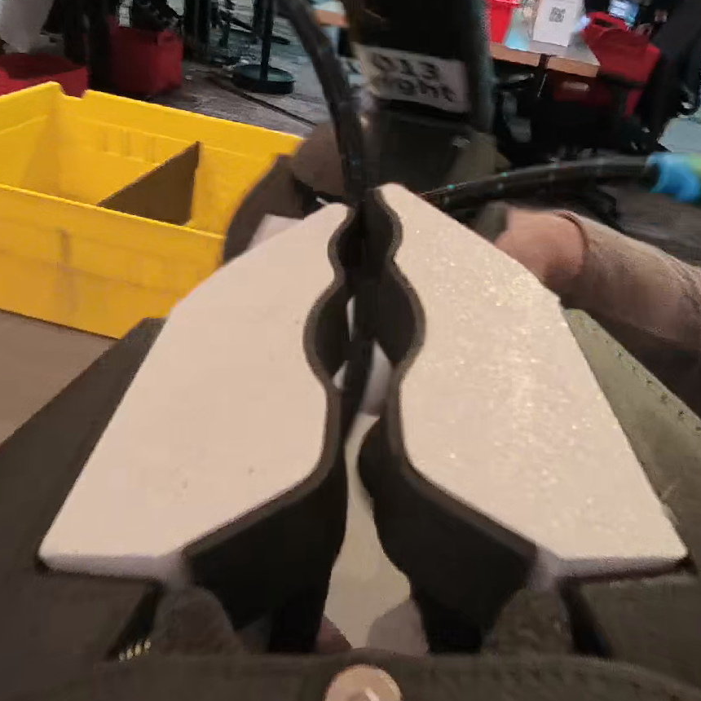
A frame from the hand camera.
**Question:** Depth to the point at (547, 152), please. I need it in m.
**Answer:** ~2.704 meters

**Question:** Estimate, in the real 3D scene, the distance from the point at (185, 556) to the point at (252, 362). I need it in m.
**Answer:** ~0.027 meters

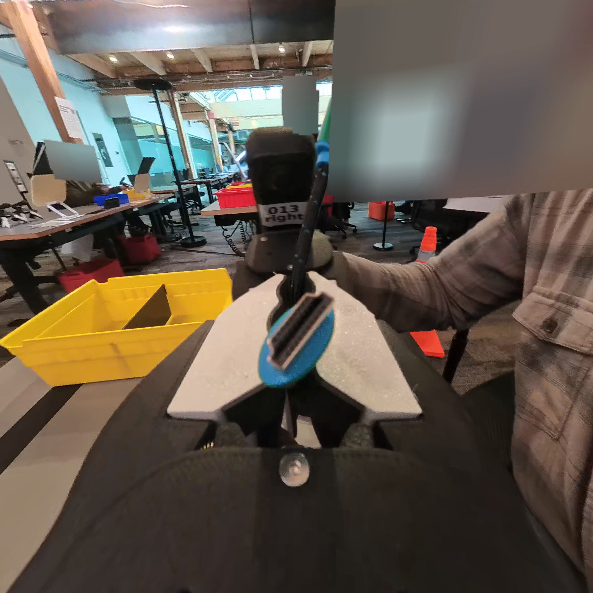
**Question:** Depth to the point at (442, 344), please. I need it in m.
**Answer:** ~1.512 meters

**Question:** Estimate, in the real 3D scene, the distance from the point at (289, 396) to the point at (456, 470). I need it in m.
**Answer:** ~0.093 meters

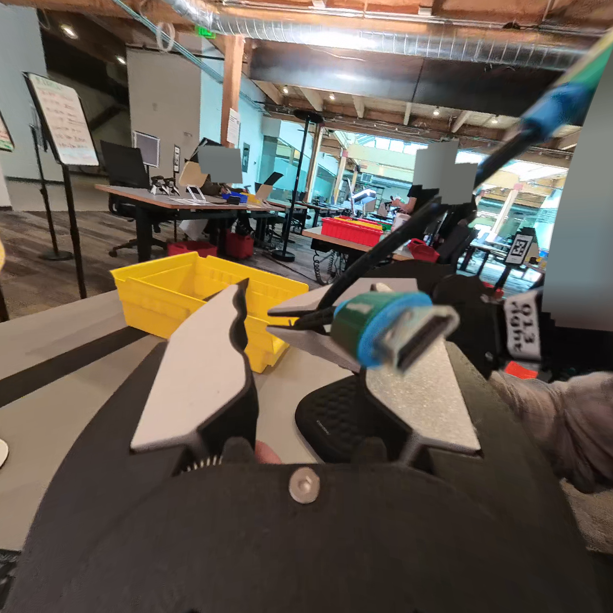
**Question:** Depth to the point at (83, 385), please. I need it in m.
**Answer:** ~0.332 meters

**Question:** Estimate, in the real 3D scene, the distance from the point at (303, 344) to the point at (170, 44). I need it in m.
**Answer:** ~6.155 meters

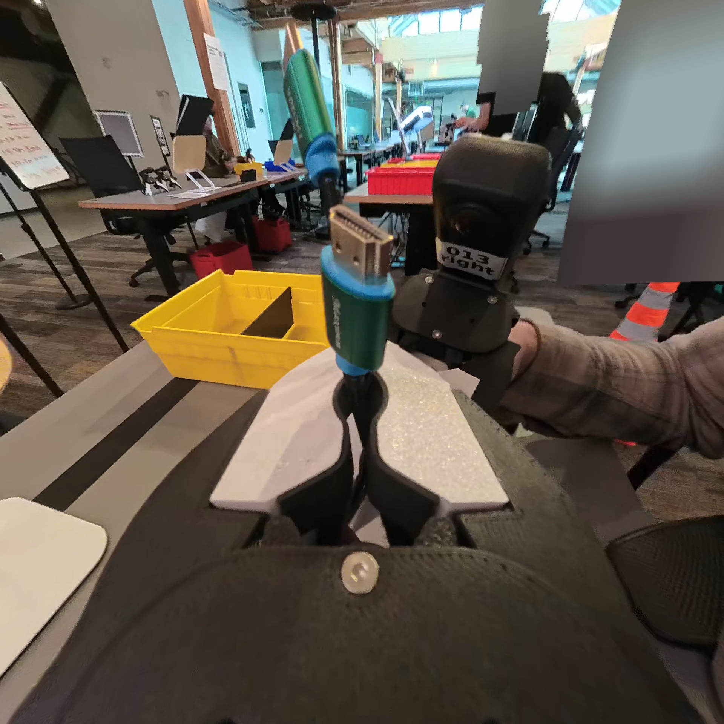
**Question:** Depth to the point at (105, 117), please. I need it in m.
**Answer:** ~2.557 meters

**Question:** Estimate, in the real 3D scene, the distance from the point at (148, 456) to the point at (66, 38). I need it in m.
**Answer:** ~8.453 meters

